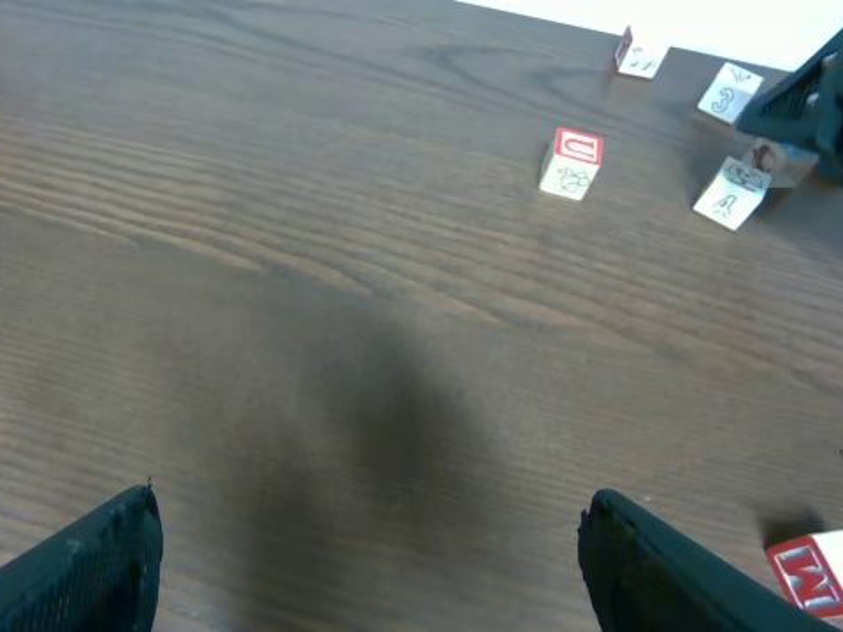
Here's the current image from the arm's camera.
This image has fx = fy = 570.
### how far should the hand go to the side and up or down to be in front of the small cream wooden block located at (573, 157)
Round it.
Right 12 cm, then up 1 cm

### How far left or right should I steer the arm to line up with the white block located at (729, 199)? Round it.
Right 23 cm

### How much approach distance remains between the fingertips and the small cream wooden block located at (573, 157)? Round it.
29 cm

